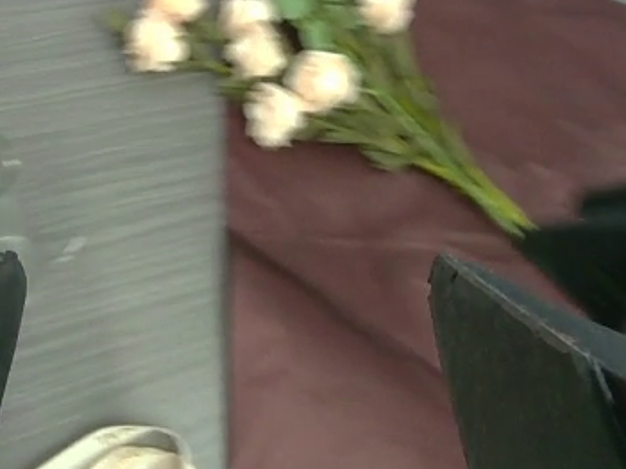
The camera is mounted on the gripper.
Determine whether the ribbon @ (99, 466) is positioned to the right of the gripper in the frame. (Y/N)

N

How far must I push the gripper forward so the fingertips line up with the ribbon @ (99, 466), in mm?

64

